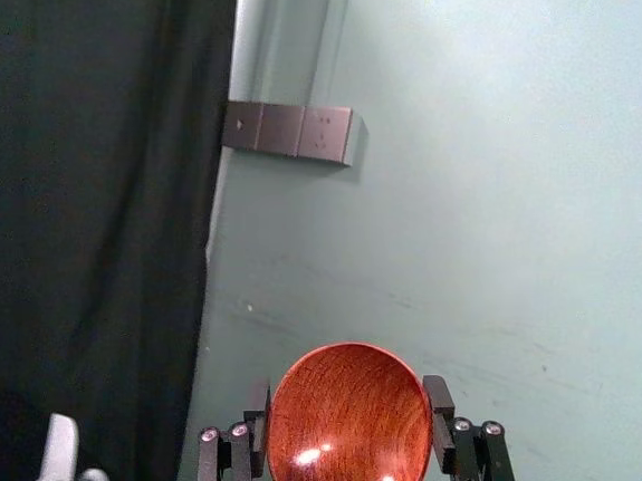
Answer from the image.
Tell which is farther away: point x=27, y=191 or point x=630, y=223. Point x=27, y=191.
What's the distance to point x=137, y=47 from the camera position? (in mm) 714 millimeters.
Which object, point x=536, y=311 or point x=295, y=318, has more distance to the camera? Point x=295, y=318.
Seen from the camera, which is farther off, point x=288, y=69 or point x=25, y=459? Point x=288, y=69.
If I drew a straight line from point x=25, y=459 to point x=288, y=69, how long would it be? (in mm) 731 millimeters.
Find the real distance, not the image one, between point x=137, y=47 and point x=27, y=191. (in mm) 291 millimeters.
